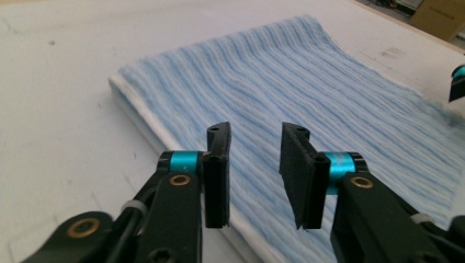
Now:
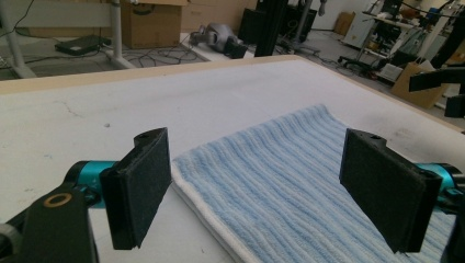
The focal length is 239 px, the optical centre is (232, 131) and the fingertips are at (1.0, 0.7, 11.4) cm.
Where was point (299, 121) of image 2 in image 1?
[272, 33]
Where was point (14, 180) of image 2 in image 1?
out of view
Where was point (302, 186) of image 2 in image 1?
[255, 97]
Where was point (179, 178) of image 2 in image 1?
[123, 84]
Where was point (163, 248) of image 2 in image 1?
[95, 153]
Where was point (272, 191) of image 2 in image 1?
[223, 104]
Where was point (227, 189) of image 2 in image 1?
[175, 98]
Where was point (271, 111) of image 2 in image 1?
[243, 24]
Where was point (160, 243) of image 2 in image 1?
[92, 149]
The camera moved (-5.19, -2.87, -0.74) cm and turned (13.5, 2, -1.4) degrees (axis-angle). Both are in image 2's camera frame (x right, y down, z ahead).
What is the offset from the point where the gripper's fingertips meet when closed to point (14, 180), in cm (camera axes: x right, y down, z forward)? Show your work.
Same point in image 1: out of view, so can't triangulate
Estimated depth ≈ 16.9 cm
Right of the camera ≈ -15.6 cm
Down from the camera ≈ 3.5 cm
Offset = (right, down, depth) - fingertips = (-15.6, 3.5, 16.9) - (1.0, 0.7, 11.4) = (-16.6, 2.8, 5.5) cm
Between the fingers? no
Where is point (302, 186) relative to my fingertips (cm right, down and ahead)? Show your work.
Same point in image 1: (255, 97)
Lens distortion: small
Without the rotation = (255, 97) rotated by (-13.5, -2, 1.4) degrees = (247, 154)
Parallax in x = 247 - 302 = -55 px
Pixels from centre = 247 - 232 = 15 px
Depth = (focal length · move right - pixels from centre · move ahead) / parallax = (239 · (-5.19) - 15 · (-0.74)) / (-55) = (-1240.41 - (-11.1)) / (-55) = -1229.31 / (-55) = 22.4 cm
Right of the camera = (x - centre x) · depth / focal length = (302 - 232) · 22.4 / 239 = 6.6 cm
Down from the camera = (y - centre y) · depth / focal length = (186 - 131) · 22.4 / 239 = 5.2 cm
Offset = (right, down, depth) - fingertips = (6.6, 5.2, 22.4) - (1.0, 0.7, 11.4) = (5.6, 4.5, 11.0) cm
Between the fingers? no
